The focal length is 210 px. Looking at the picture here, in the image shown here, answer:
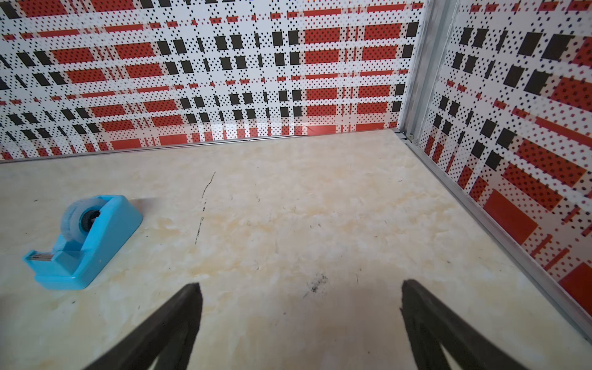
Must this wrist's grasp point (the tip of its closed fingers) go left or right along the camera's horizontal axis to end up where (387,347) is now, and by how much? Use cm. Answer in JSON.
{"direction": "right", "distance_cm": 7.5}

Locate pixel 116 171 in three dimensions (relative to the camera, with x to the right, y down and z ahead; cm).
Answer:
(-36.0, -2.1, 41.4)

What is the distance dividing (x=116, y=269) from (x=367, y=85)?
20.19 inches

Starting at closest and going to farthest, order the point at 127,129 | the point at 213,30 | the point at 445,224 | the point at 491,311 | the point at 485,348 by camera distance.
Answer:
the point at 485,348 < the point at 491,311 < the point at 445,224 < the point at 213,30 < the point at 127,129

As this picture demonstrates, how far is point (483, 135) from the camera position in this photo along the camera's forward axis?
1.082 ft

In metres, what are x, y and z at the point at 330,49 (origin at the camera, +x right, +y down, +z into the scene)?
(0.069, -0.248, 0.412)

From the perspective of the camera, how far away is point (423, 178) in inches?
13.37

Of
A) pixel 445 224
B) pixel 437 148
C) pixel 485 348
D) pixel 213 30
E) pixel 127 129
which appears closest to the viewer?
pixel 485 348

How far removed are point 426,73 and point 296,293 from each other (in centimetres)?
46.2

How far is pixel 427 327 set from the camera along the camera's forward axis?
7.8 centimetres

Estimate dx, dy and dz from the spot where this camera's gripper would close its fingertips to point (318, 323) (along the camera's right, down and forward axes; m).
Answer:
(0.020, 0.068, 0.093)

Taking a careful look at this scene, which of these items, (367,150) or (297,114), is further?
(297,114)

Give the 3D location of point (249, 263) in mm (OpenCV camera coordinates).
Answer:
(-53, 87, 238)

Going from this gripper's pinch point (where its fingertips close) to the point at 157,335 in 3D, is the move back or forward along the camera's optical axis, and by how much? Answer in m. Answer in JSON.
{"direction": "back", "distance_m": 0.025}

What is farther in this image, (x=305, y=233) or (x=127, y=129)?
(x=127, y=129)

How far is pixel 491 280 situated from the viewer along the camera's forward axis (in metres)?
0.209

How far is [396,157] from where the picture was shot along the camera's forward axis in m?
0.390

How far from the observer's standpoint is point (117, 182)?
38.3 centimetres

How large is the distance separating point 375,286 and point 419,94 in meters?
0.408

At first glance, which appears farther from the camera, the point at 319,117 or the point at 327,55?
the point at 319,117

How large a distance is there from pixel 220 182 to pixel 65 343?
0.234 metres

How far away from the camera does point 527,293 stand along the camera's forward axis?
7.77 inches

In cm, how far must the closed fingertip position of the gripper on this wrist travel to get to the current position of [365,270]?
15.4

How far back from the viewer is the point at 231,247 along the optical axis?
10.11 inches

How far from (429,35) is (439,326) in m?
0.491

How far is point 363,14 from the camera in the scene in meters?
0.382

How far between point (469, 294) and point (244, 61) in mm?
480
